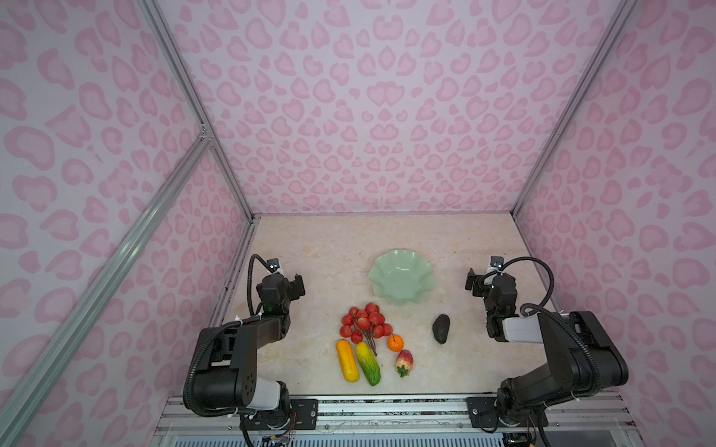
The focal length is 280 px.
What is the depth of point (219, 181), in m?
1.049
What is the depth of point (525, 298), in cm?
97.7
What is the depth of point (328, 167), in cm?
109.4
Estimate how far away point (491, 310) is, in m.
0.764
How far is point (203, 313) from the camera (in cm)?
93.9
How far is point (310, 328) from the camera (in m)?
0.908
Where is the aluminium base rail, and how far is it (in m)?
(306, 421), 0.736 m
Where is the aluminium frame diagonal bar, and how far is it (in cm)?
(203, 139), 91.4 cm
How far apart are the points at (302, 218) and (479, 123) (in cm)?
79.0
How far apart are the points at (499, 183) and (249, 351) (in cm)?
109.5
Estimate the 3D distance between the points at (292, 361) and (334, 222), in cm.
58.4
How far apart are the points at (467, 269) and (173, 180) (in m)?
0.993
